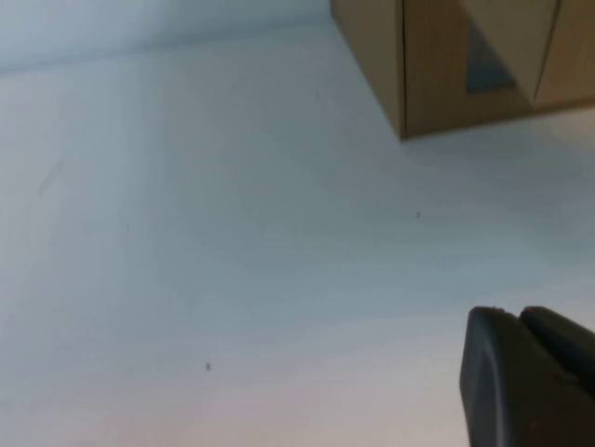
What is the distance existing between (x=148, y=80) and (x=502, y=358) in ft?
1.84

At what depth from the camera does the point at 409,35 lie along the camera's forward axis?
0.38 metres

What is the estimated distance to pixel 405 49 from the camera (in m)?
0.38

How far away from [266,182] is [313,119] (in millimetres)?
91

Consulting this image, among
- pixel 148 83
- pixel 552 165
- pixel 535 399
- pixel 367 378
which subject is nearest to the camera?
pixel 535 399

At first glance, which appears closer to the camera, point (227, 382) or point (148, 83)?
point (227, 382)

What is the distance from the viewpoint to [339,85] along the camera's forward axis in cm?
50.9

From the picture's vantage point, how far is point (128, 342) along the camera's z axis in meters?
0.31

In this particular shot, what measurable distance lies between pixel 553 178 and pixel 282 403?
223 mm

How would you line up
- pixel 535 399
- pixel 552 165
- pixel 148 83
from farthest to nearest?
1. pixel 148 83
2. pixel 552 165
3. pixel 535 399

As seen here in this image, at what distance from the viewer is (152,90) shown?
567mm

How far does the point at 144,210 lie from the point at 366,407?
0.23 m

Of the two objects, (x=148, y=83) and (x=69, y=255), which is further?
(x=148, y=83)

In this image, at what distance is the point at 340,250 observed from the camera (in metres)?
0.34

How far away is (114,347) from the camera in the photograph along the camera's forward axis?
309mm

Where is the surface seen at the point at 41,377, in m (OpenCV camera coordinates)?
(-0.136, 0.078, 0.301)

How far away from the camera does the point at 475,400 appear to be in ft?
0.34

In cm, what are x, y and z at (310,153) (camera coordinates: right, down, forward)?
(0.8, -5.8, 43.0)

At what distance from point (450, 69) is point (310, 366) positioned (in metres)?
0.24

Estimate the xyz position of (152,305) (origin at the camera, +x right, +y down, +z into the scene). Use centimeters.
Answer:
(-8.6, 4.5, 32.9)

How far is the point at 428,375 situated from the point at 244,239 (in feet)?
0.49

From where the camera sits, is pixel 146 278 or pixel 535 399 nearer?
pixel 535 399

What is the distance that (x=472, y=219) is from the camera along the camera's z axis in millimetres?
341
